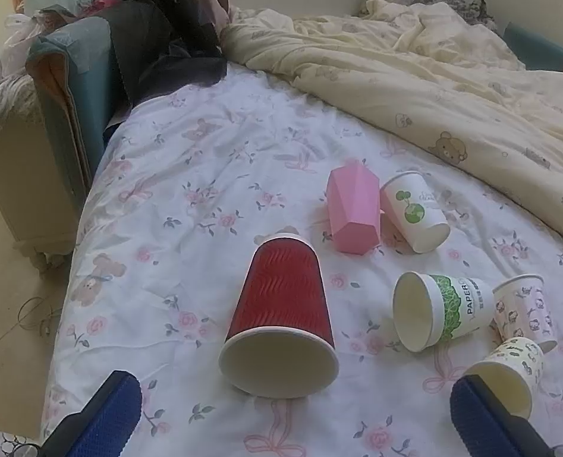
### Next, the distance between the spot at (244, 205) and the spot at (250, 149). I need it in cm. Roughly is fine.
Between the spot at (244, 205) and the spot at (250, 149), the distance is 13cm.

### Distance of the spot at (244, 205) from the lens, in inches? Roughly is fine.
The spot at (244, 205) is at a depth of 17in.

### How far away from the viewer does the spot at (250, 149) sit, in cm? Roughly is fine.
From the lens, the spot at (250, 149) is about 54cm away.

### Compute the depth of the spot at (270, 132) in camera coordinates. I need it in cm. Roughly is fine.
Seen from the camera, the spot at (270, 132) lies at a depth of 58cm.

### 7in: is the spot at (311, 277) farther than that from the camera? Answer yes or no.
Yes

